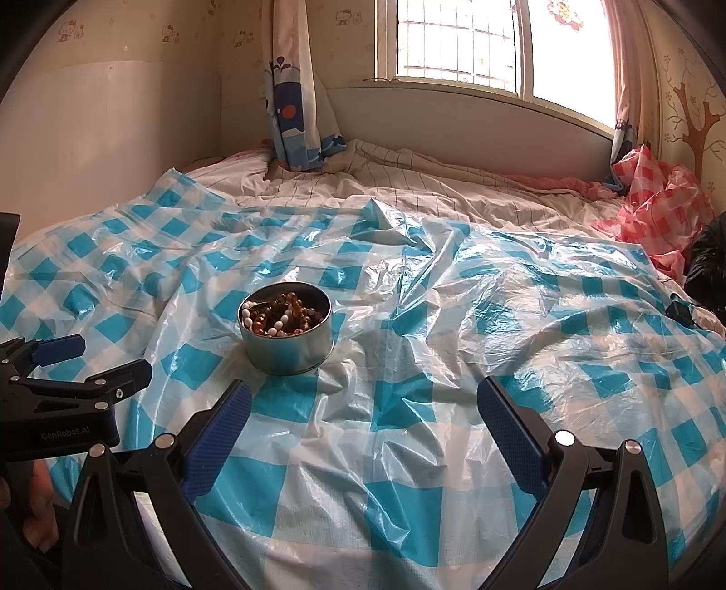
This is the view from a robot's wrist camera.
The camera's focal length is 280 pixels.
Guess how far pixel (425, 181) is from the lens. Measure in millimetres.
827 millimetres

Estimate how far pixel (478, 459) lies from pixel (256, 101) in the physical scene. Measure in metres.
1.421 metres

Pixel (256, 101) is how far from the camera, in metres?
0.953 metres

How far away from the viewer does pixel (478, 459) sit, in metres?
0.164 metres

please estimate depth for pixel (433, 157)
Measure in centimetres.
99.1 centimetres

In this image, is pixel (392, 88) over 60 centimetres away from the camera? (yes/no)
yes

